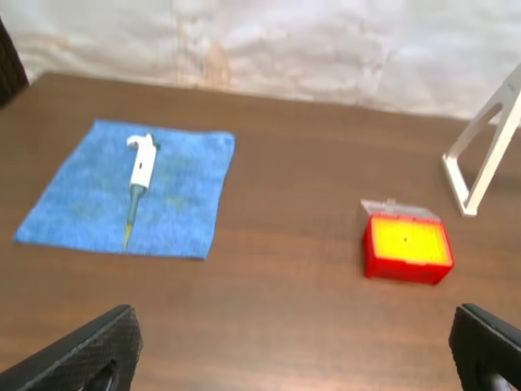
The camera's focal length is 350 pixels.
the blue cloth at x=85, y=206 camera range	58.7 cm
